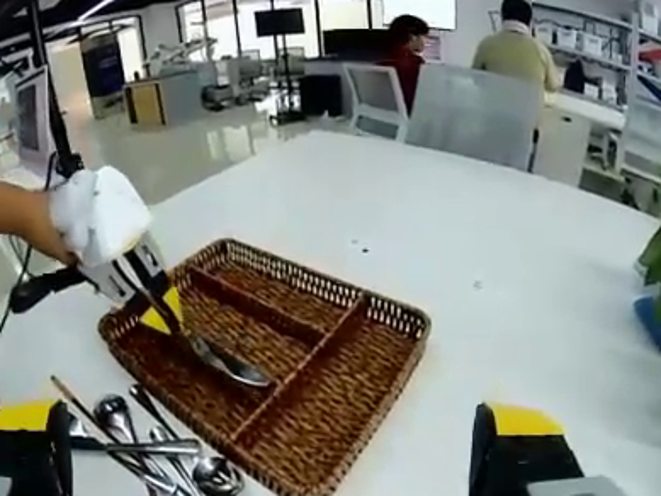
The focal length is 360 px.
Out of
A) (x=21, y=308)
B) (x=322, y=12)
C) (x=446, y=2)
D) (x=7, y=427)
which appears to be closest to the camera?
(x=7, y=427)

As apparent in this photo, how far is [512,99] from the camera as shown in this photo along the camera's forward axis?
99.3cm

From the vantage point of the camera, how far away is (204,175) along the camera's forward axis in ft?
10.429

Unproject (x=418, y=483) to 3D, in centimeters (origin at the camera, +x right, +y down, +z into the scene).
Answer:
(9.7, 22.7, 29.1)

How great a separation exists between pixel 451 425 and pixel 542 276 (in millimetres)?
346

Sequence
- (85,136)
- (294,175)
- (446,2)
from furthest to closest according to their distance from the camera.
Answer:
(85,136) > (446,2) > (294,175)

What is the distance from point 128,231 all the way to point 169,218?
0.532m

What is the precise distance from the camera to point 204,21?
17.800 ft

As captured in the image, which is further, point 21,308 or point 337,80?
point 337,80

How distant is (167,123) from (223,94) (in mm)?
1161

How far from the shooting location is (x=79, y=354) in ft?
1.330

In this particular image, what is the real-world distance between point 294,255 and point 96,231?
0.402 meters

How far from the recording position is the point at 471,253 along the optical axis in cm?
60.9

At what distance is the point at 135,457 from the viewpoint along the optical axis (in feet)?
0.956

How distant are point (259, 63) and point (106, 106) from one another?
115.05 inches

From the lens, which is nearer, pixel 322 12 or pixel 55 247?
pixel 55 247

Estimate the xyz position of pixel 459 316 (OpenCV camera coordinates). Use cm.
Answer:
(18.6, 9.6, 48.4)

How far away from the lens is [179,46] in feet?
16.210

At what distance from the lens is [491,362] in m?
0.412

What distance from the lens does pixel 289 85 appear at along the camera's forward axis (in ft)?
15.963

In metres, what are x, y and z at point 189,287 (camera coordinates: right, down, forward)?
(-0.215, 0.062, 0.521)

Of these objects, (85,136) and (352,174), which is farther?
(85,136)

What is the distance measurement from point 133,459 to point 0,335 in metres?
0.383
